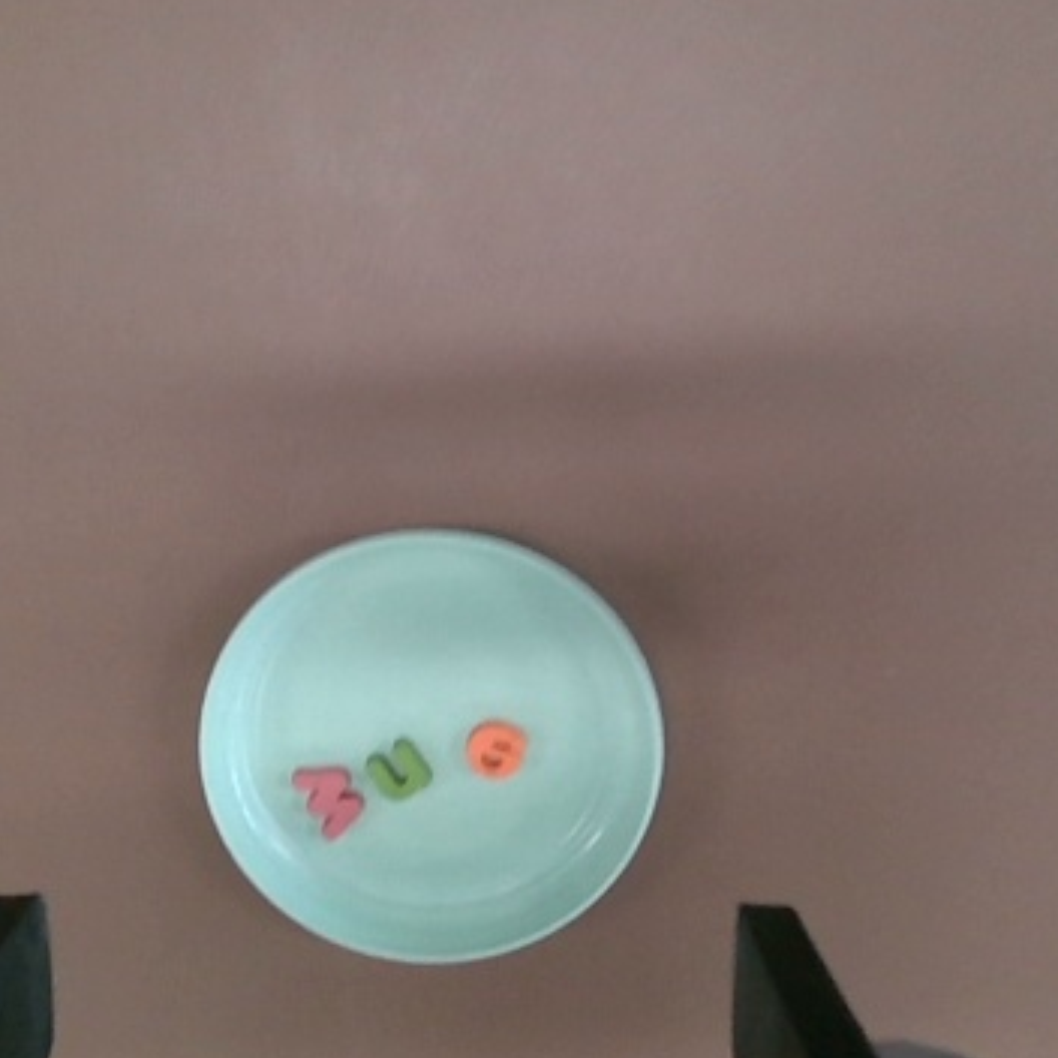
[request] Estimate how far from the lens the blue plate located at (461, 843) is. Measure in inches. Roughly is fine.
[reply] 21 inches
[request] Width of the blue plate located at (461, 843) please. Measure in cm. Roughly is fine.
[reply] 20 centimetres
